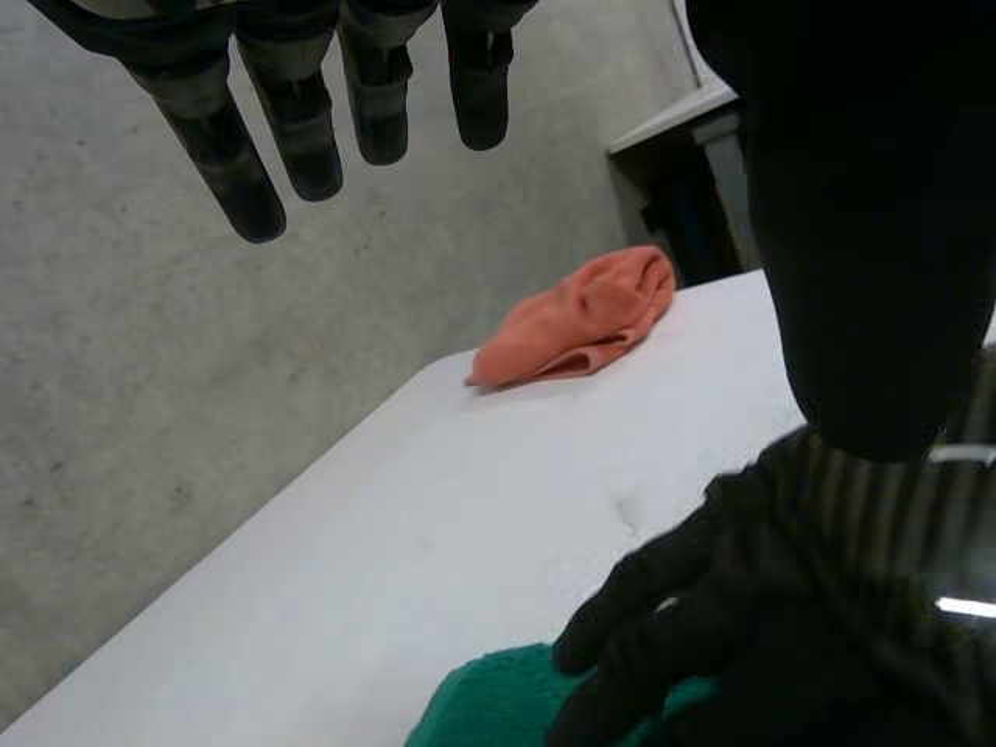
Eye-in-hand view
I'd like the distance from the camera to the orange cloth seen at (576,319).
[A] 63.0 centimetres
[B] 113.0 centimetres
[A] 63.0 centimetres
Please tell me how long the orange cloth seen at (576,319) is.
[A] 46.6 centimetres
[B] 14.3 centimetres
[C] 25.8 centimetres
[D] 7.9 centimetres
[C] 25.8 centimetres
